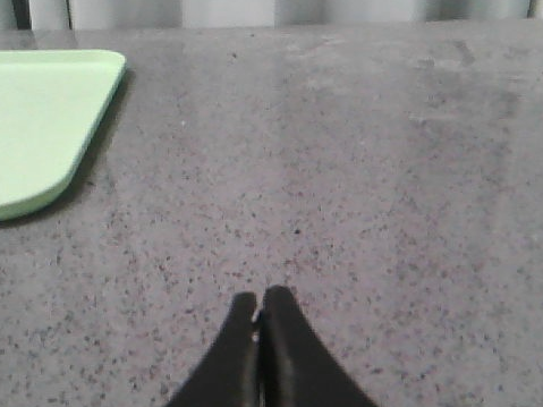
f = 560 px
point (x=73, y=316) compared to point (x=482, y=87), nearer: point (x=73, y=316)
point (x=412, y=160) distance from lens: 34.0 centimeters
point (x=481, y=47) depth: 54.7 centimeters
depth to point (x=274, y=155): 34.6 centimeters
estimated depth of point (x=342, y=143): 36.2 centimeters
point (x=438, y=363) z-depth: 20.5 centimeters
estimated 3D distance, point (x=342, y=143) to point (x=481, y=47): 26.9 centimeters
